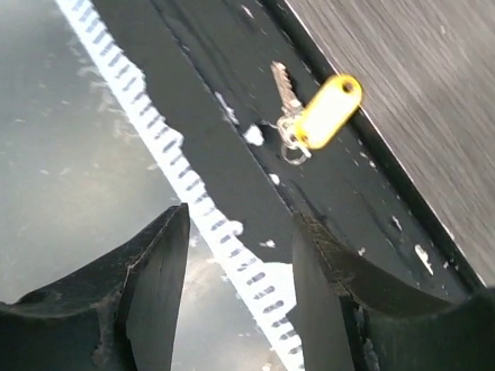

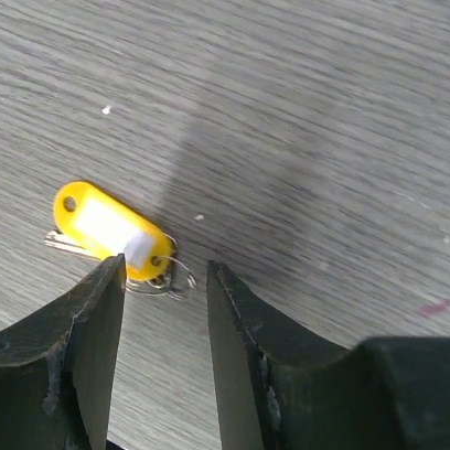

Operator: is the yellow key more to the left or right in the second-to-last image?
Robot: right
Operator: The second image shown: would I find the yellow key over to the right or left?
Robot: left
